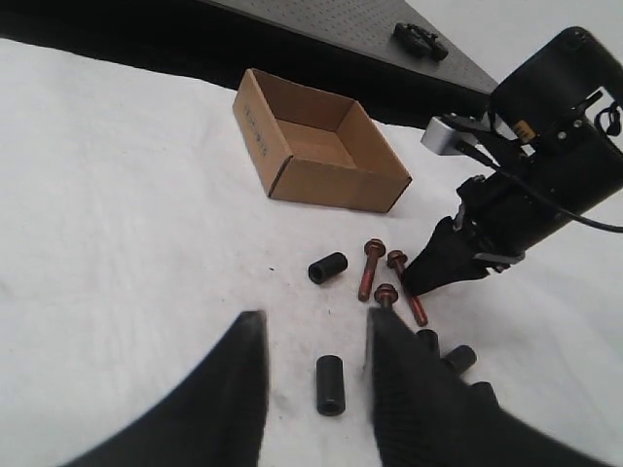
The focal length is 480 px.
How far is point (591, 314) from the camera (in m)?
0.564
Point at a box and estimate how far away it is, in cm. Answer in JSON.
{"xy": [331, 186], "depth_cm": 45.3}
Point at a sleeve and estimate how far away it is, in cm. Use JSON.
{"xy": [330, 384], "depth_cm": 30.2}
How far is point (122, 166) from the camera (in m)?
0.381
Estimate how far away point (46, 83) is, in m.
0.416
